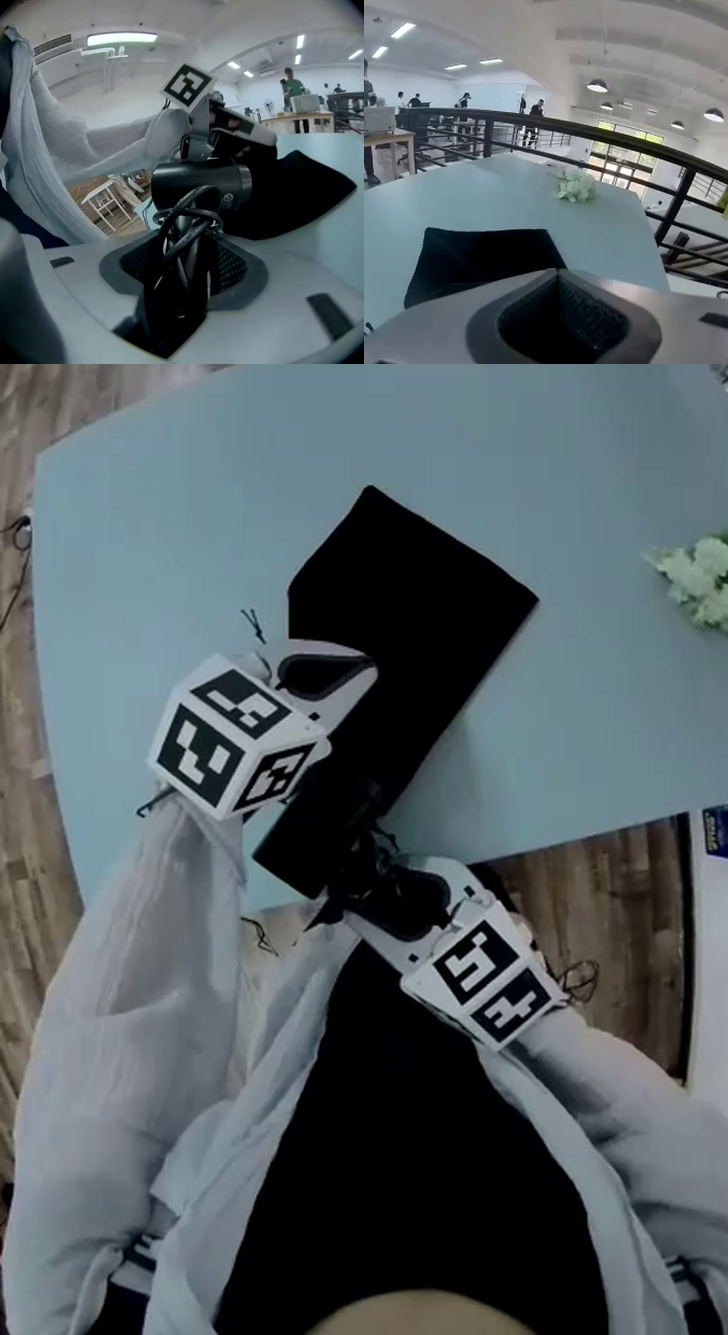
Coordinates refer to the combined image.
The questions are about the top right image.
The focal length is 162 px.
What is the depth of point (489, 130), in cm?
116.5
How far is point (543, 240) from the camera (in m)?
0.32
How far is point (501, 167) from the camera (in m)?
0.72
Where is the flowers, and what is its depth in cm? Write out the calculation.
Position in the image: (575, 189)
Opposite edges: (558, 185), (595, 185)
Apparent size = 595 - 558 = 37 px
Actual size ~ 12.9 cm
Distance = focal length * actual size / apparent size = 162 * 12.9 / 37 = 56.5 cm
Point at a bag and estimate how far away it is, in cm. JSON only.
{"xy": [479, 257], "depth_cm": 24.3}
